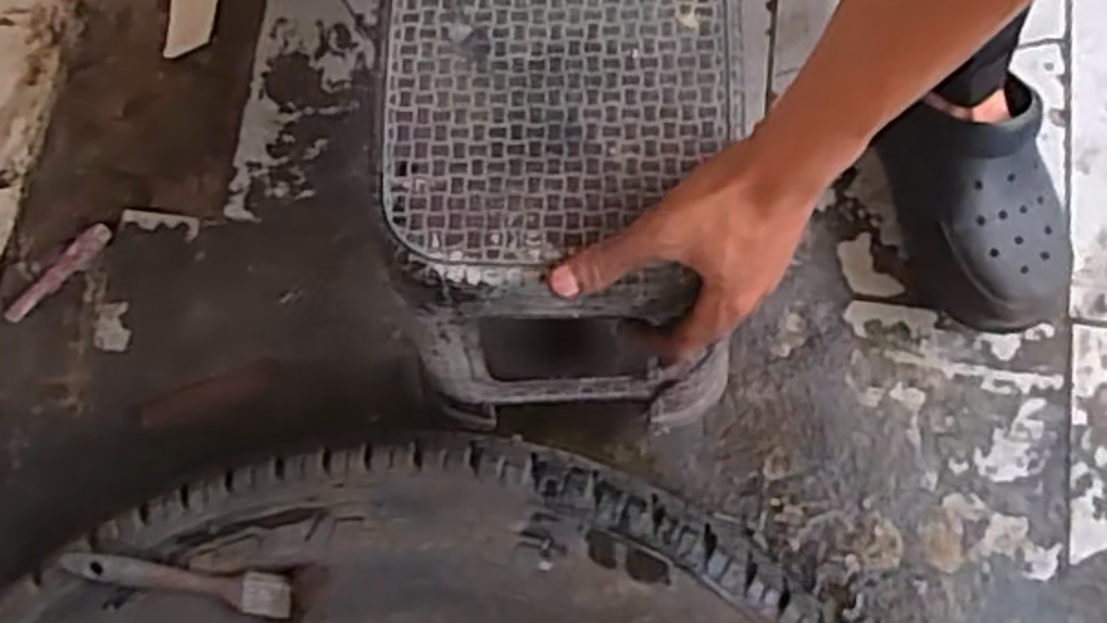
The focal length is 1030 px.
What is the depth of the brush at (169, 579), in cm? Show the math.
Opposite edges: (59, 567), (298, 601)
Real size parallel to the image plane ≈ 14.1 cm
Apparent size = √((298 - 59)² + (601 - 567)²) = 241 px
Distance = focal length · real size / apparent size = 1030 · 14.1 / 241 = 60.3 cm
